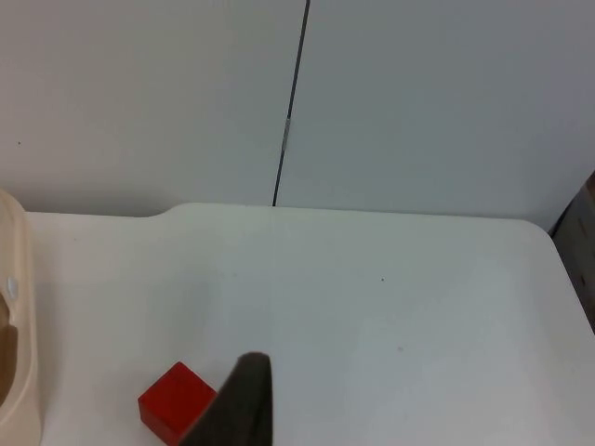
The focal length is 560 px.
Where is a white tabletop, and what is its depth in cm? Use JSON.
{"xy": [390, 316], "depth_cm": 64.5}
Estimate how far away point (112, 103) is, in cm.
59.5
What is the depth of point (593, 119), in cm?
66.0
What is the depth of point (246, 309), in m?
0.624
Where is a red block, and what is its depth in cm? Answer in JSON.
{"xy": [176, 401], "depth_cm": 49.5}
